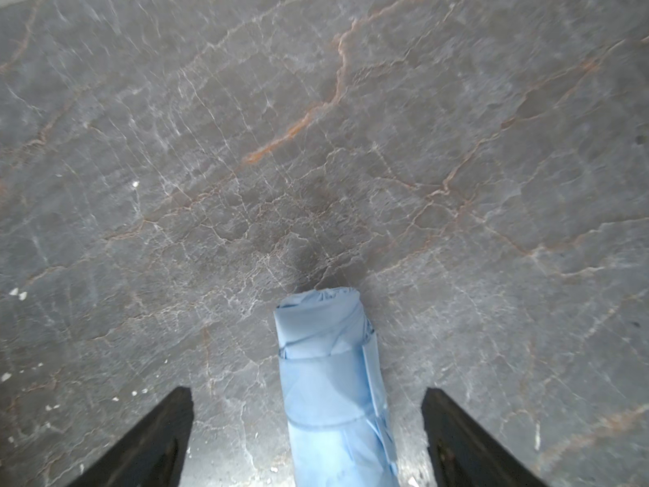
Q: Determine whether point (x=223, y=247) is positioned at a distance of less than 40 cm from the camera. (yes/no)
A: yes
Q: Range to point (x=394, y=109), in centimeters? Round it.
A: 19 cm
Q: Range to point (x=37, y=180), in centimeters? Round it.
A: 19 cm
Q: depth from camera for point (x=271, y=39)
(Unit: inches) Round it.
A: 8 in
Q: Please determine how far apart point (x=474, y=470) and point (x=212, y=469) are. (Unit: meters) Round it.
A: 0.17 m
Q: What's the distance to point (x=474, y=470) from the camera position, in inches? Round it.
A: 3 in
